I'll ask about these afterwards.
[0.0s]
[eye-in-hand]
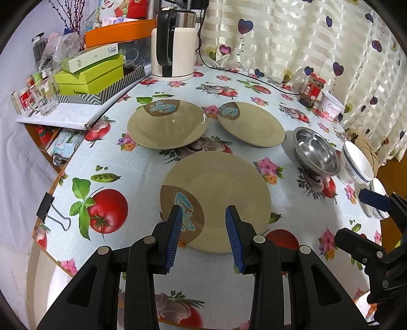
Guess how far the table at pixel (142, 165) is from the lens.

around 0.230 m

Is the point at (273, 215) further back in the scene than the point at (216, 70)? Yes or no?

no

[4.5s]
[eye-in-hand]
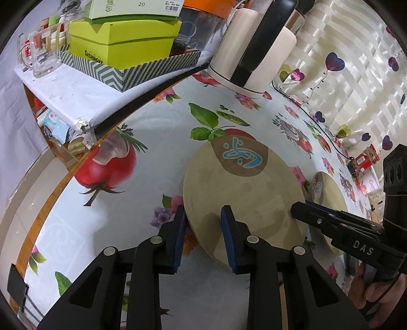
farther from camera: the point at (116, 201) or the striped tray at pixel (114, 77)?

the striped tray at pixel (114, 77)

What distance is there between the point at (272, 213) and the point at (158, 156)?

around 0.132 m

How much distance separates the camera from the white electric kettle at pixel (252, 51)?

around 0.167 m

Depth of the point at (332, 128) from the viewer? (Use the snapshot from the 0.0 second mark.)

around 0.408 m

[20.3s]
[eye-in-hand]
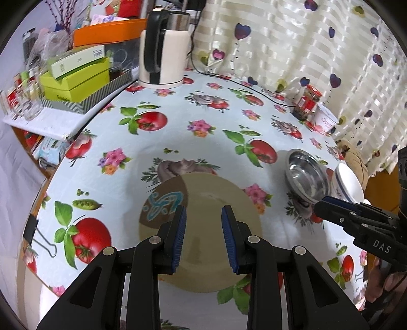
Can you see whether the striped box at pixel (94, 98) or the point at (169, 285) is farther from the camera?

the striped box at pixel (94, 98)

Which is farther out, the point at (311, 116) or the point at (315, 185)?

the point at (311, 116)

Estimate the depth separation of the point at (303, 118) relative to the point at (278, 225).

around 0.242 m

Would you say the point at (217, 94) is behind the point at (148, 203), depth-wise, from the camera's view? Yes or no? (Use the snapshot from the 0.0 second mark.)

yes

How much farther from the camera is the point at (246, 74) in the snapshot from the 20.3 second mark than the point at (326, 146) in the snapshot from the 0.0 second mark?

0.251 m

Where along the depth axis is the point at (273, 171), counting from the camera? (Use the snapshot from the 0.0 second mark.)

around 0.249 m

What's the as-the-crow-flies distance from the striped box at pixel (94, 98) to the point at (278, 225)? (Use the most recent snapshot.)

around 0.485 m

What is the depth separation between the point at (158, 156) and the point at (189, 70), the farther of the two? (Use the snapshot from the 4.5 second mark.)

around 0.160 m

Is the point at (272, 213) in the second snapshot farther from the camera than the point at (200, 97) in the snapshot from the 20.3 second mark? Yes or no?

no

